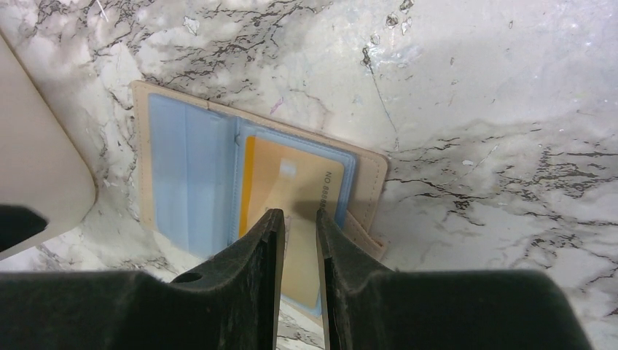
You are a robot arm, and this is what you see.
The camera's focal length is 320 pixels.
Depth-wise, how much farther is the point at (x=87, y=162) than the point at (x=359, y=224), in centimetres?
About 10.4cm.

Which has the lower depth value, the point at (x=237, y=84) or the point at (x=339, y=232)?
The point at (x=339, y=232).

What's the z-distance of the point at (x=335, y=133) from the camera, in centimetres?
About 14.7cm.

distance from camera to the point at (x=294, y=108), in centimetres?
About 15.3cm.

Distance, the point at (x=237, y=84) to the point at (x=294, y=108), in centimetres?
About 3.6cm.

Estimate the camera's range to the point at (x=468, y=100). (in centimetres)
About 11.7cm.

